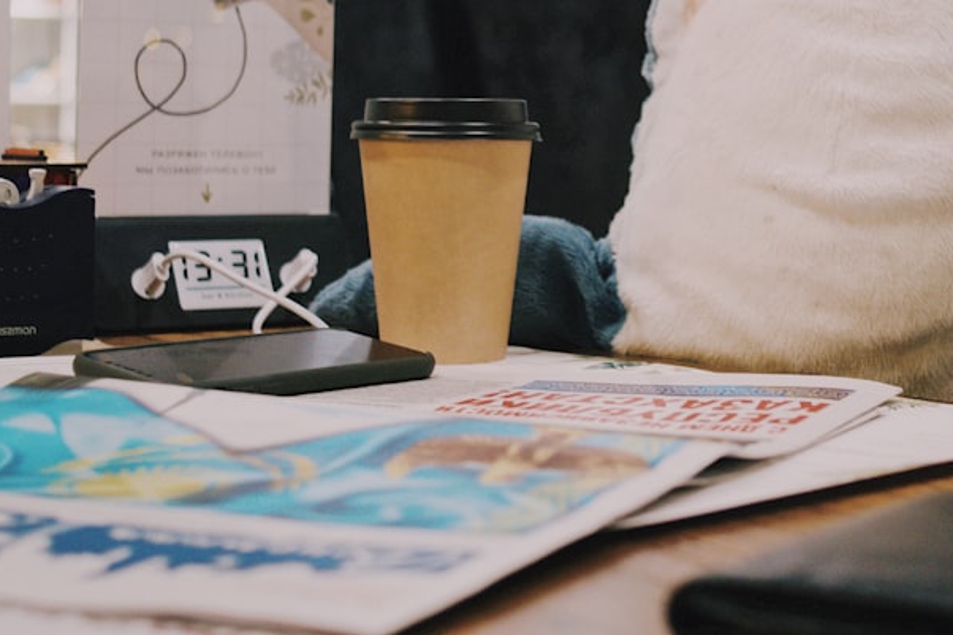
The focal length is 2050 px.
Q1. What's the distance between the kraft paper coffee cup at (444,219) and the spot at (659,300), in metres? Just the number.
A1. 0.128

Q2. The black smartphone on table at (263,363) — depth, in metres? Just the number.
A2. 0.871

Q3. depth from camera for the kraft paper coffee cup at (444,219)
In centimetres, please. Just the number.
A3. 93.4

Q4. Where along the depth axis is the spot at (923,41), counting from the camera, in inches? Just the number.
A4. 37.9

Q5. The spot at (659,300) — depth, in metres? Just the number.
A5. 1.004

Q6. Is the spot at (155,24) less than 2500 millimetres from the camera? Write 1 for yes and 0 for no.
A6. 1

